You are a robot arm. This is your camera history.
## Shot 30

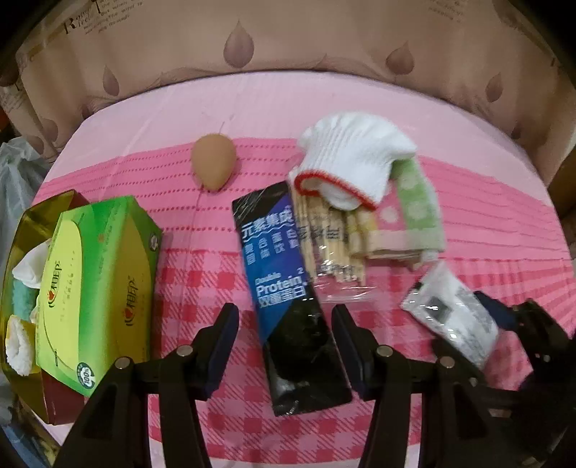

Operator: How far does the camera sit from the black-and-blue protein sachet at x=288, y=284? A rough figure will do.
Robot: Approx. 13 centimeters.
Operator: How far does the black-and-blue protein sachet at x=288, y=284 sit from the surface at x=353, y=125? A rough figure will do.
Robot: Approx. 12 centimeters.
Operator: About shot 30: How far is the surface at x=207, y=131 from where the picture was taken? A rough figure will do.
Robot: Approx. 22 centimeters.
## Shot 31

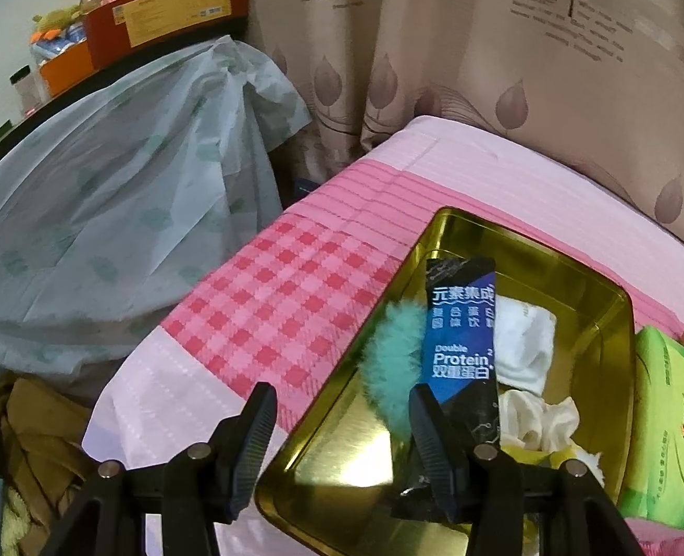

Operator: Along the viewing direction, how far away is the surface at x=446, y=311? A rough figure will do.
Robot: Approx. 18 centimeters.
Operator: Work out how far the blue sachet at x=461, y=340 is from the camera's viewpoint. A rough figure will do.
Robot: Approx. 16 centimeters.
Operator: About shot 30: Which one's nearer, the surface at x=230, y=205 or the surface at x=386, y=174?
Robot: The surface at x=386, y=174.
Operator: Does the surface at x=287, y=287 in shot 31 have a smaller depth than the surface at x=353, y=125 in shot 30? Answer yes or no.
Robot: No.
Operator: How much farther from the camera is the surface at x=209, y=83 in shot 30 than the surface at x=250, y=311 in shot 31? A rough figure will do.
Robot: 5 centimeters.
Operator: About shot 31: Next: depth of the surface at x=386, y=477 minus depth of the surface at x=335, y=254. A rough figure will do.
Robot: Approx. -11 centimeters.
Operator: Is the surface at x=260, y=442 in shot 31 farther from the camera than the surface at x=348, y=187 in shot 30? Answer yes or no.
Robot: No.
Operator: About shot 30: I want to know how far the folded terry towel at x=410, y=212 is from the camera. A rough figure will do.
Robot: Approx. 13 centimeters.
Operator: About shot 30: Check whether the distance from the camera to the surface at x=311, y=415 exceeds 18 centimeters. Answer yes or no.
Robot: No.
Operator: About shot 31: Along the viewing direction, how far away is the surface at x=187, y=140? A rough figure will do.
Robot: Approx. 54 centimeters.
